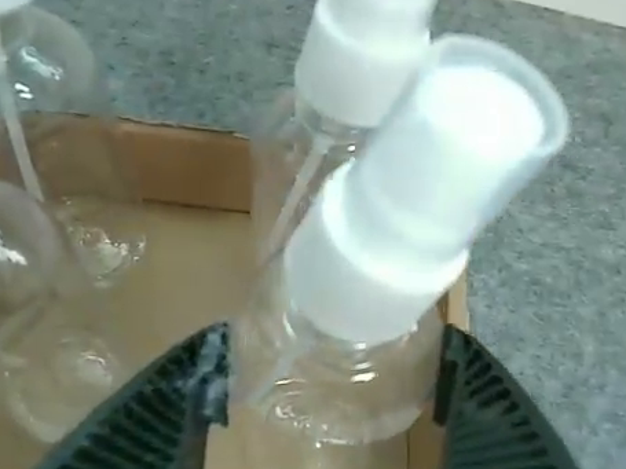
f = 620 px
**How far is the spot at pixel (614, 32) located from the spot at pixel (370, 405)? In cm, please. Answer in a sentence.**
The distance from the spot at pixel (614, 32) to the spot at pixel (370, 405) is 25.6cm.

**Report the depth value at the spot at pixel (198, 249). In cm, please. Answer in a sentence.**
The estimated depth of the spot at pixel (198, 249) from the camera is 22.0cm.

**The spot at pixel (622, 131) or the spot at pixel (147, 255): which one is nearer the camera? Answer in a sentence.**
Between the spot at pixel (622, 131) and the spot at pixel (147, 255), the one closer to the camera is the spot at pixel (147, 255).

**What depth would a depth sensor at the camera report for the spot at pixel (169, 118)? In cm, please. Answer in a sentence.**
Seen from the camera, the spot at pixel (169, 118) lies at a depth of 24.9cm.

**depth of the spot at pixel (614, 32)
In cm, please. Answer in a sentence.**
The spot at pixel (614, 32) has a depth from the camera of 29.7cm.

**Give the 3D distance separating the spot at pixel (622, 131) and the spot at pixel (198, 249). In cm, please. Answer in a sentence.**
The spot at pixel (622, 131) and the spot at pixel (198, 249) sit about 18.6cm from each other.

